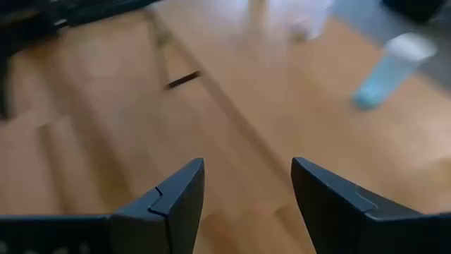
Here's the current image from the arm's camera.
Quick one: depth of the blurred light-blue bottle at pixel 391,67? Measure in centimetres.
Answer: 17.6 centimetres
From the gripper's perspective, how far above or below its aim is the blurred light-blue bottle at pixel 391,67? Measure in centimetres.
Answer: 3.8 centimetres up
